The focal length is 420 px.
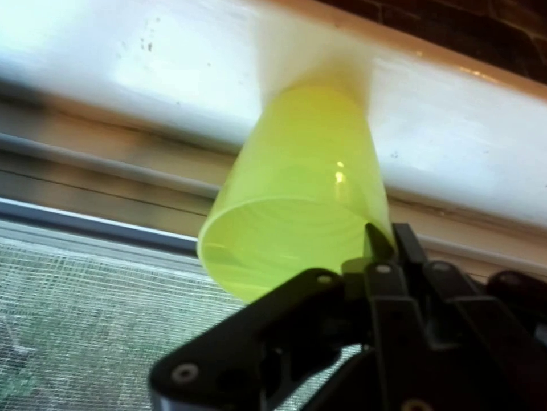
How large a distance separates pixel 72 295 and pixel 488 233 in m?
0.26

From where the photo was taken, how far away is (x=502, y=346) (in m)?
0.08

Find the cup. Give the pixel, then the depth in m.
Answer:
[307,148], 0.163 m

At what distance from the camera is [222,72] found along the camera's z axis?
0.20 m

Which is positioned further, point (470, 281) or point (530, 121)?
point (530, 121)

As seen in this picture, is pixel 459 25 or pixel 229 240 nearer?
pixel 229 240

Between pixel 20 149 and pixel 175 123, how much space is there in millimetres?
79

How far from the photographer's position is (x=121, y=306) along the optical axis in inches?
9.80

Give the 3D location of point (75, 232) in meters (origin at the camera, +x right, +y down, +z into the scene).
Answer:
(-0.108, 0.015, 0.241)

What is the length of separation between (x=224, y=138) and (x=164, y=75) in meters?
0.05

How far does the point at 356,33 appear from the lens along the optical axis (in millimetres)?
176

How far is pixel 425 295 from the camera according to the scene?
4.68 inches

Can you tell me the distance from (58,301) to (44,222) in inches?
1.74

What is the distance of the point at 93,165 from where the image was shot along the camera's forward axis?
0.762 ft

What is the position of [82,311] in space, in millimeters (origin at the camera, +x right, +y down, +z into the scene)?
(-105, 59, 242)

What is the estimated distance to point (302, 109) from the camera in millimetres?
186

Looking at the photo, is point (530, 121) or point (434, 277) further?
point (530, 121)

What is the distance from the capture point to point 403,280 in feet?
0.39
